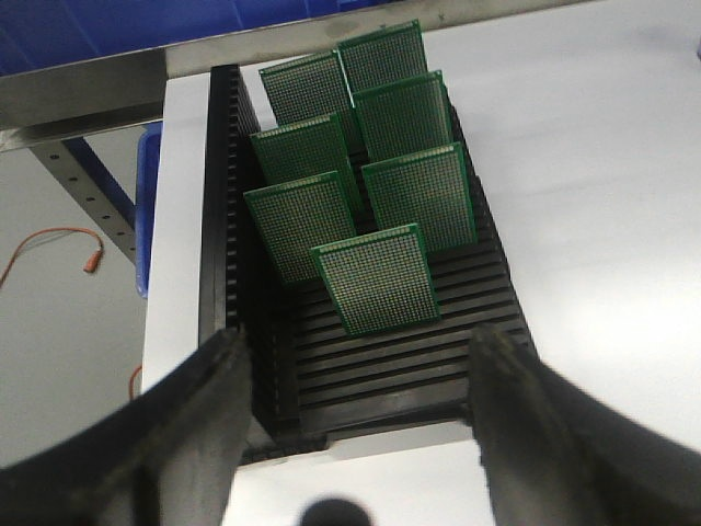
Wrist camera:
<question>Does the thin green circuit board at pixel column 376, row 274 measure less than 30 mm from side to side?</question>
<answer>no</answer>
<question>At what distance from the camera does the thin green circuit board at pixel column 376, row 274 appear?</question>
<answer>30.5 cm</answer>
